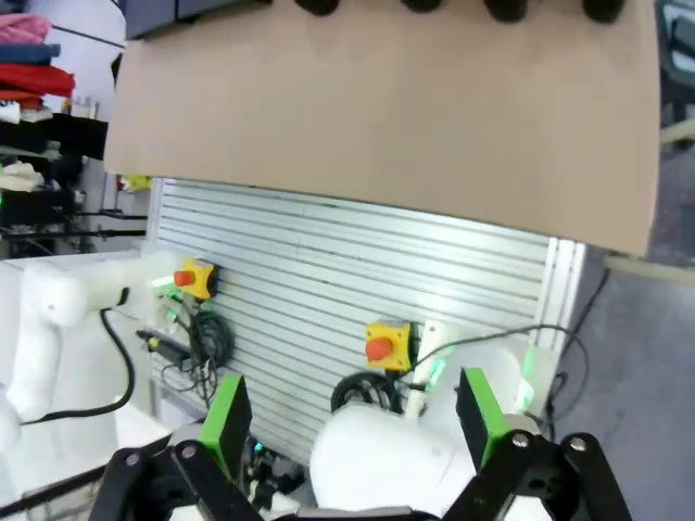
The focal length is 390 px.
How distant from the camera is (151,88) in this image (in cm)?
80.0

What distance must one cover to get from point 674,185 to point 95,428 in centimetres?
253.4

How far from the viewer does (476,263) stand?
0.652 metres

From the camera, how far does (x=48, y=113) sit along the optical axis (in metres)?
1.456

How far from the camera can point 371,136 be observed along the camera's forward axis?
1.880 feet

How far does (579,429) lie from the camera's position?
4.043 ft

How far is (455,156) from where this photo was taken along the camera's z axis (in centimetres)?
52.2

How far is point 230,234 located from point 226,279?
0.107 metres

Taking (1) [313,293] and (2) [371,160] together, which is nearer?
(2) [371,160]

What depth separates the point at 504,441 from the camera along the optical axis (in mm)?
108

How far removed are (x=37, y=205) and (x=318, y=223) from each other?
8.892 feet

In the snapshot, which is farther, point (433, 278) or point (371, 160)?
point (433, 278)

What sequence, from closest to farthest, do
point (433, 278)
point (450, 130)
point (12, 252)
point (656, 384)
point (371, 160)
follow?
point (450, 130)
point (371, 160)
point (433, 278)
point (656, 384)
point (12, 252)

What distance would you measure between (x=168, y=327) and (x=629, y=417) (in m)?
1.603

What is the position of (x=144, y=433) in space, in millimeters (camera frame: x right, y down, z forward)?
(-587, 478, 965)

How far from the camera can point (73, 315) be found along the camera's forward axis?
2.131 ft

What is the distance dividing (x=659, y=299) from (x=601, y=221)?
103.5 cm

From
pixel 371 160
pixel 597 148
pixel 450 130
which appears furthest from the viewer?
pixel 371 160

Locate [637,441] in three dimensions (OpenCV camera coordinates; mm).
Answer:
(1124, 676, 1137)

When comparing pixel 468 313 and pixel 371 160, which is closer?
pixel 371 160

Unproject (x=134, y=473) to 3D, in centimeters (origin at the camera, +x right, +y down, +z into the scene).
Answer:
(-6.0, 5.7, 8.8)

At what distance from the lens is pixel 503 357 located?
63.2 cm

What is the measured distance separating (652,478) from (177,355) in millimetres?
1810
